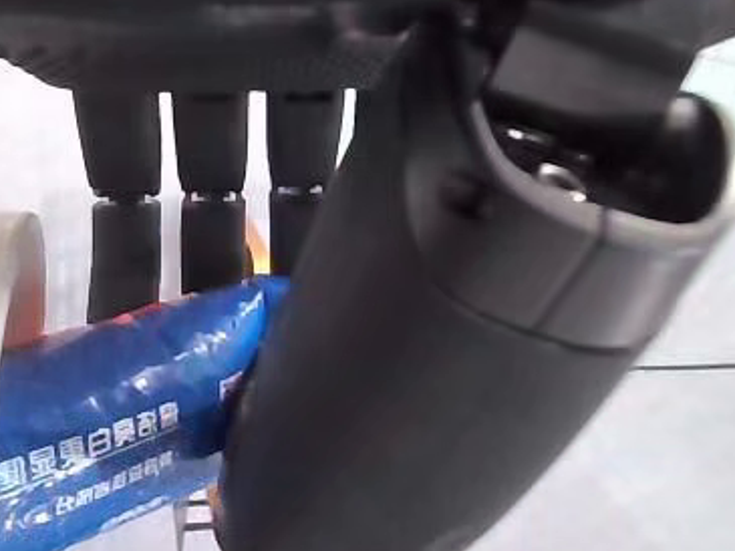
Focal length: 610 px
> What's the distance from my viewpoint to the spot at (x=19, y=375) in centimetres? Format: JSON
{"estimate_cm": 7.7}
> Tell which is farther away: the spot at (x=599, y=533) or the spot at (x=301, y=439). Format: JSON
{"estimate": "spot at (x=599, y=533)"}
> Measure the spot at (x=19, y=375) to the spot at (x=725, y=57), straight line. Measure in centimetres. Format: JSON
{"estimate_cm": 78.4}
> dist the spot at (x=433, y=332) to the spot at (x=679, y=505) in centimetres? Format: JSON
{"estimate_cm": 101.4}
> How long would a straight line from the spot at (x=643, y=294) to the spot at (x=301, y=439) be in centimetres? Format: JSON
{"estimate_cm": 3.9}
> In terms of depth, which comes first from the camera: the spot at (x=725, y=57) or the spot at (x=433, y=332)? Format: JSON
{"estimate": "spot at (x=433, y=332)"}
